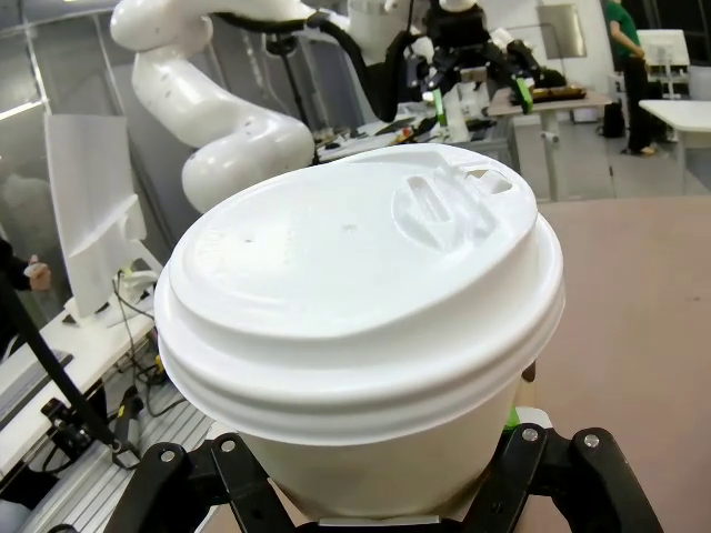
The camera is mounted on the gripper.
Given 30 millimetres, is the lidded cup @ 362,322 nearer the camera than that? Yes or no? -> no
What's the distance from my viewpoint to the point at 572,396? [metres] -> 0.30 metres
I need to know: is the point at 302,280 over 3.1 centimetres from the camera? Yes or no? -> yes
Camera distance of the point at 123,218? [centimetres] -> 85 centimetres
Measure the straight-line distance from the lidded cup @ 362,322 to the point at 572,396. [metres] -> 0.32 metres
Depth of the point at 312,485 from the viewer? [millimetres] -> 80 millimetres
